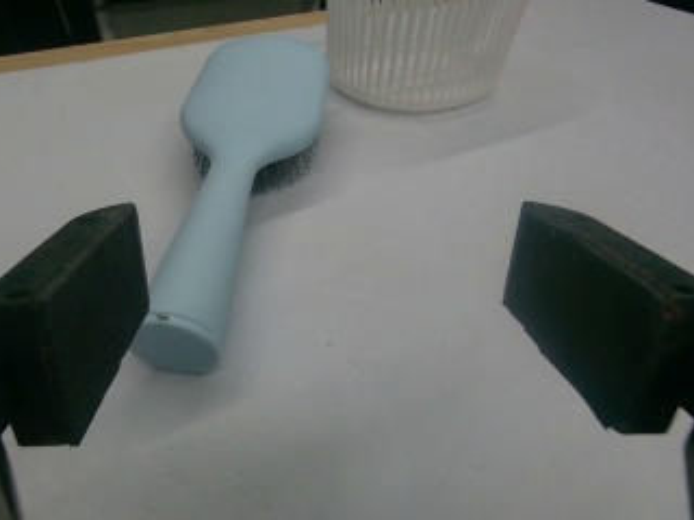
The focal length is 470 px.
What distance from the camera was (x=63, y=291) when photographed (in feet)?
0.23

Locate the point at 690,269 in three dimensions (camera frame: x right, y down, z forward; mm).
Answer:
(155, 4, 228)

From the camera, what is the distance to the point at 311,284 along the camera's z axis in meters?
0.20

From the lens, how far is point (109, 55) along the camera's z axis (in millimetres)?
359

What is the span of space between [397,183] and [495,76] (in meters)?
0.14

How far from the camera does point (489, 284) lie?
0.678ft

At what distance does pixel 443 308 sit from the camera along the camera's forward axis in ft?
0.64

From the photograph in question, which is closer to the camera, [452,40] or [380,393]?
[380,393]

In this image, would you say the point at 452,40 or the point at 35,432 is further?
the point at 452,40

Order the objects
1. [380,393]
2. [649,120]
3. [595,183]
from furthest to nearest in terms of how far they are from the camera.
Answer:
[649,120] > [595,183] > [380,393]

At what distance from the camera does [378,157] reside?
10.85 inches

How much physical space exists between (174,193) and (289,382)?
0.12 meters

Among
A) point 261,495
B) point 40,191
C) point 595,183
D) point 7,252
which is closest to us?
point 261,495

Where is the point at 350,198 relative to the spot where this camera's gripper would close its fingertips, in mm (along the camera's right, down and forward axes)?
(6, -27, 135)

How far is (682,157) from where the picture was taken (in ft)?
1.01

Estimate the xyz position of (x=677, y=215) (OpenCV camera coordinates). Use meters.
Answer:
(0.171, -0.023, 0.260)

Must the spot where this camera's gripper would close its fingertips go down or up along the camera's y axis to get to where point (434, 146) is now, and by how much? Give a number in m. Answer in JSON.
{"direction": "up", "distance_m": 0.064}

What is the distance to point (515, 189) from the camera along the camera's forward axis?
26.4 centimetres

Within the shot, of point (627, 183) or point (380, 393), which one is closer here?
point (380, 393)

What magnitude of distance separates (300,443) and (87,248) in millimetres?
95

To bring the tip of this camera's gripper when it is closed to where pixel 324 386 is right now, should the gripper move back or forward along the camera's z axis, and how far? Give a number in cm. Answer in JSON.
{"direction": "forward", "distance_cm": 5.4}

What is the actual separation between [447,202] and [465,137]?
7.4 centimetres

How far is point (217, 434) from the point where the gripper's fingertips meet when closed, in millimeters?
78

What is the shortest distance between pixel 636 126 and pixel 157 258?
32.1 cm

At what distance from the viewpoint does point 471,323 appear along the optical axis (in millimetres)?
189

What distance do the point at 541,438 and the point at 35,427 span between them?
0.14 meters

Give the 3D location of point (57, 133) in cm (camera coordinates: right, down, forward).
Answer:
(-17.2, -7.6, 26.4)
